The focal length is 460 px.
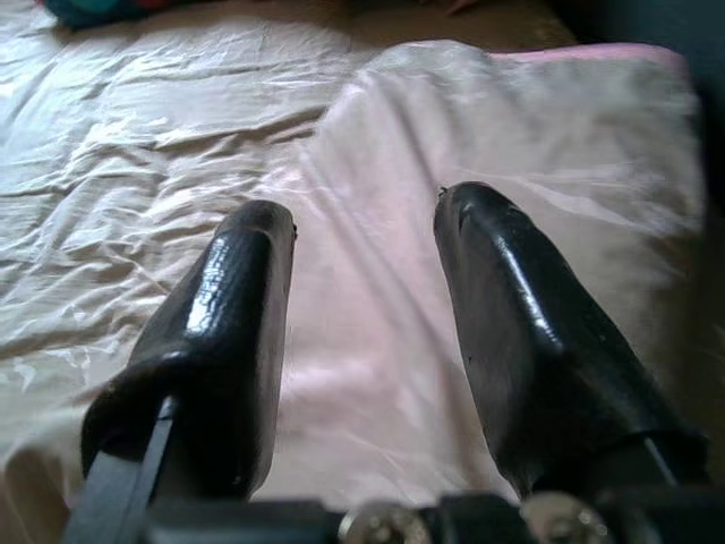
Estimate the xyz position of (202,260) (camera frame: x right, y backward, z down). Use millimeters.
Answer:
(-25, -70, -1)

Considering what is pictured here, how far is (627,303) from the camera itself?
28.7cm

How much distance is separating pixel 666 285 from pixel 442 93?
0.28 metres

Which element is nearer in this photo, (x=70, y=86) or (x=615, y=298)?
(x=615, y=298)

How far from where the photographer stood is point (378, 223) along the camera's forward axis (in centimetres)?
36.7

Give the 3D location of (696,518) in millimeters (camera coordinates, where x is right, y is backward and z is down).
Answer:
(38, -53, 29)

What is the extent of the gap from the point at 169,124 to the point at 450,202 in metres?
0.72

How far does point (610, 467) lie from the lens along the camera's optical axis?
66 mm

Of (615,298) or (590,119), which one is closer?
(615,298)

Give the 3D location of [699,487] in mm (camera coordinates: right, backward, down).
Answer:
(42, -58, 28)

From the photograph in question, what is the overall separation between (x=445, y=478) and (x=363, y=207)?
225 mm

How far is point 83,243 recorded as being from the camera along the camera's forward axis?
0.56 meters

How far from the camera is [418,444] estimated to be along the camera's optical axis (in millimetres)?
242

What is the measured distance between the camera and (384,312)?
30.4 centimetres

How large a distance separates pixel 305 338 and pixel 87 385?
27.1cm

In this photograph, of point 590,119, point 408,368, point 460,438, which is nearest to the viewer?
point 460,438

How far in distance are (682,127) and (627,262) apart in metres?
0.17

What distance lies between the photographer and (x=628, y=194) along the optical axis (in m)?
0.34

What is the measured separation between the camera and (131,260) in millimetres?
533

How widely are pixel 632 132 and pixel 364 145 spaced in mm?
231

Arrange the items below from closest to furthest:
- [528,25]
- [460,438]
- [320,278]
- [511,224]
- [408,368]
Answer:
[511,224], [460,438], [408,368], [320,278], [528,25]

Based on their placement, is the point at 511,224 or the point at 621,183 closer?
the point at 511,224

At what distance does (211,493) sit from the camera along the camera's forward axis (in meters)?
0.07
